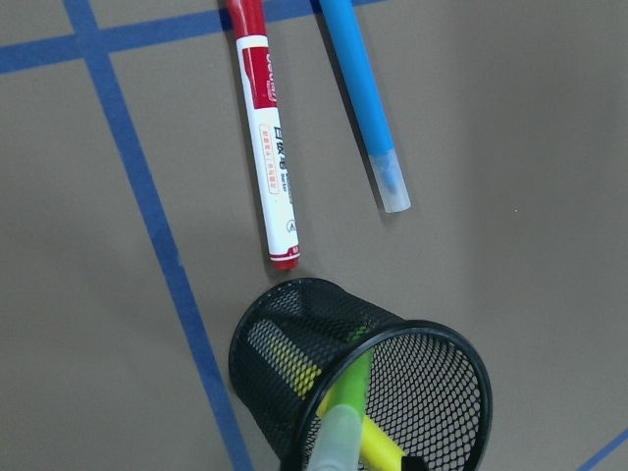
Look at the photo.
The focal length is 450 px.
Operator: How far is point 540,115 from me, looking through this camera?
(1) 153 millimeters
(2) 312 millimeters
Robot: 2
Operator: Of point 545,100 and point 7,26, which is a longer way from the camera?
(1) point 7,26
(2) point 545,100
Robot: 2
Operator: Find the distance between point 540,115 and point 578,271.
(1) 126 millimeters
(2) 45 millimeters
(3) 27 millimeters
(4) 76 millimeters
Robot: 1
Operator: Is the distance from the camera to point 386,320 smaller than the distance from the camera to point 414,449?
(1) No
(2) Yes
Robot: 2
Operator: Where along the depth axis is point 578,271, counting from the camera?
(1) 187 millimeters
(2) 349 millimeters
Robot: 2
